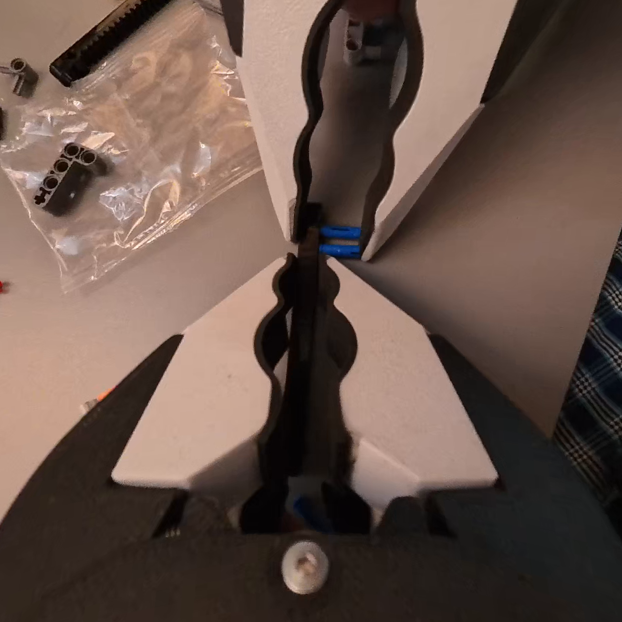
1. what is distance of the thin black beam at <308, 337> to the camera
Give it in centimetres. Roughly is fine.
Approximately 15 centimetres
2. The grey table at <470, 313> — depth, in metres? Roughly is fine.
Approximately 0.15 metres
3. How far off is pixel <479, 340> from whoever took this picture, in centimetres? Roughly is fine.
Approximately 15 centimetres
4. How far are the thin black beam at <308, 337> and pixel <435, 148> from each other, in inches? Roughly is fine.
Approximately 3 inches
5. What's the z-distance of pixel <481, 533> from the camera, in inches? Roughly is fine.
Approximately 2 inches
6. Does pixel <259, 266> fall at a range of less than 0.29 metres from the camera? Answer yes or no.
Yes
